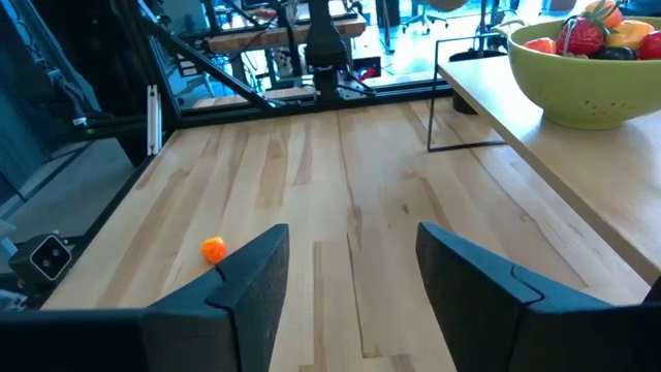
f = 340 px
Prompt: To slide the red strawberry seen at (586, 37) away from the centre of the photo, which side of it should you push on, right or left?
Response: left

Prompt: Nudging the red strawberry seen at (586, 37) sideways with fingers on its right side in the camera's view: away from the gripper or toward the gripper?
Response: toward the gripper

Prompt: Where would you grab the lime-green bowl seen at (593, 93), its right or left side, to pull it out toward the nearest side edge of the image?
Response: right

